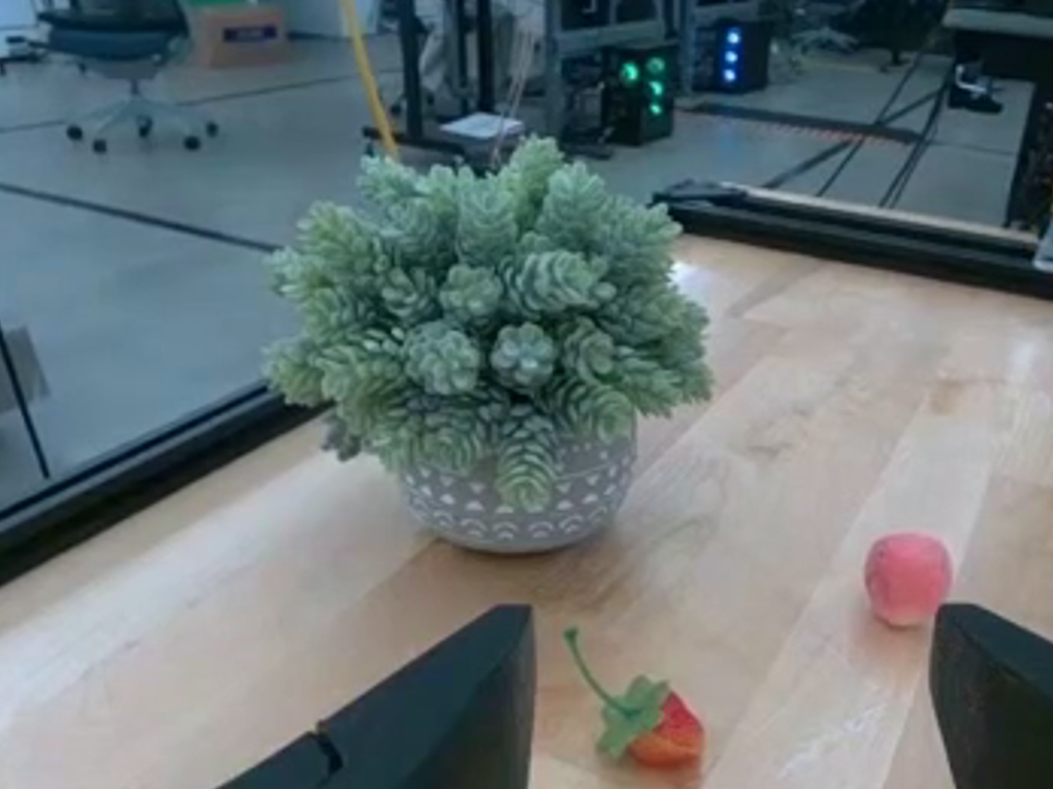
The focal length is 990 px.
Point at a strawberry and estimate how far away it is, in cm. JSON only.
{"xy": [656, 732], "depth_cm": 27.7}
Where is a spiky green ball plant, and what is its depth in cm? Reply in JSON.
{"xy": [502, 323], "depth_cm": 30.9}
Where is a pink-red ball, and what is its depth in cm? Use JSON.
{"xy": [905, 572], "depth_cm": 33.9}
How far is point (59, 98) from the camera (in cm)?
426.1
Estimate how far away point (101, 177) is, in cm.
358.6
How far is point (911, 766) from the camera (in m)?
0.289
